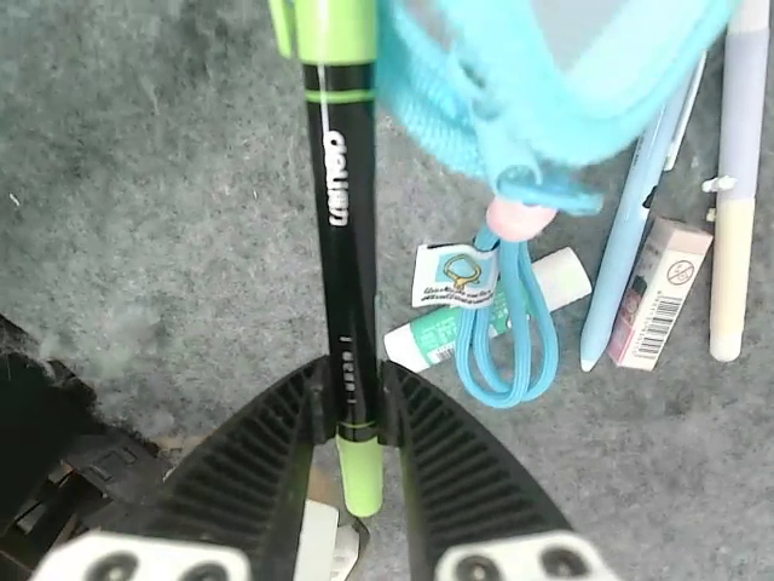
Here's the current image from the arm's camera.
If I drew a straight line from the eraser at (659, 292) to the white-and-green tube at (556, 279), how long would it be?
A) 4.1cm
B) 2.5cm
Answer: A) 4.1cm
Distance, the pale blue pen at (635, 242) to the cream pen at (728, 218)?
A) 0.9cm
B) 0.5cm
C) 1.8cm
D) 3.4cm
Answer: D) 3.4cm
